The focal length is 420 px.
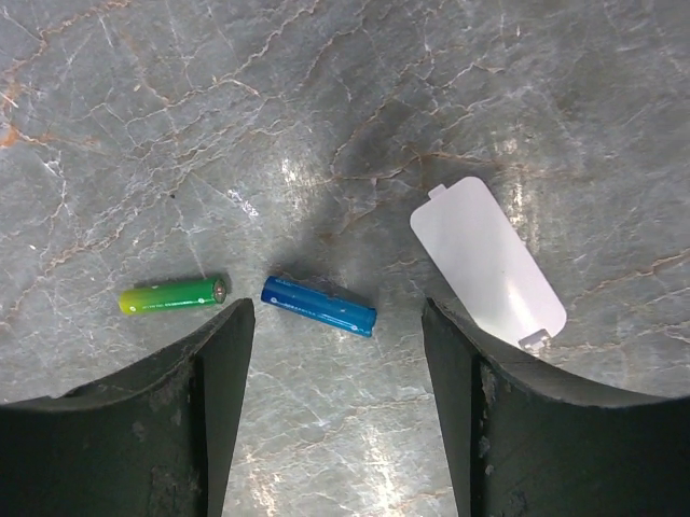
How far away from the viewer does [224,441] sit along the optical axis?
4.49 inches

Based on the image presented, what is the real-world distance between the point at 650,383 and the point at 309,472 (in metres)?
0.141

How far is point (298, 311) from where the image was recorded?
0.157m

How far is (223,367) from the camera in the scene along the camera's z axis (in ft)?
0.373

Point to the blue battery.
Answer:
(320, 307)

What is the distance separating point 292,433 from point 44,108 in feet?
0.536

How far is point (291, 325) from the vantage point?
0.549 ft

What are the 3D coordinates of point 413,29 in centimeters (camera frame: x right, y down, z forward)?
(2.1, -6.9, 12.7)

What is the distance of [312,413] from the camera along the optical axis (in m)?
0.179

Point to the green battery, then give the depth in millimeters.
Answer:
(174,294), 161 millimeters

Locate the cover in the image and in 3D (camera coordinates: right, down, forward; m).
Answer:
[487, 276], at (0.048, 0.006, 0.141)

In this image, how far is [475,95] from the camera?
129 mm

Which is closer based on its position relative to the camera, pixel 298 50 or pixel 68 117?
pixel 298 50

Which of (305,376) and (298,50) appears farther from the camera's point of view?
(305,376)

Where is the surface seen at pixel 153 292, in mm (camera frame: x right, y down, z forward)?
(-74, 13, 165)

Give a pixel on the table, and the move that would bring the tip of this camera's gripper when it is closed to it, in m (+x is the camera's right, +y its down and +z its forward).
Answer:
(325, 108), offset (-0.004, -0.068, -0.011)

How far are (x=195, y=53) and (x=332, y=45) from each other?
0.154 feet

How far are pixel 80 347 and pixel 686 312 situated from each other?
241 mm

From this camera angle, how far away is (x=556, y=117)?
5.00 inches

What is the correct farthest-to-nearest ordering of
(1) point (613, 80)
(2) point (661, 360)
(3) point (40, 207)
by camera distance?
(3) point (40, 207)
(2) point (661, 360)
(1) point (613, 80)

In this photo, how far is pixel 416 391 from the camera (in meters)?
0.167
